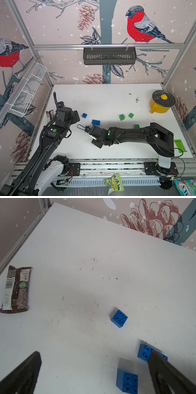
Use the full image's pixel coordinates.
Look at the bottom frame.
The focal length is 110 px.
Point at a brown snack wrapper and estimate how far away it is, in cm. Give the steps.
Location: (16, 289)
Opposite edges: (12, 313), (17, 269)
Size in the image = sqrt((17 - 12)**2 + (313 - 269)**2) = 44 px
True size ~ 11.5 cm
Depth = focal length * true size / size in the image = 110 * 11.5 / 44 = 28.8 cm
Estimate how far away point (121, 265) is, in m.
0.388
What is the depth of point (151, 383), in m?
0.260
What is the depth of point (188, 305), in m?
0.361
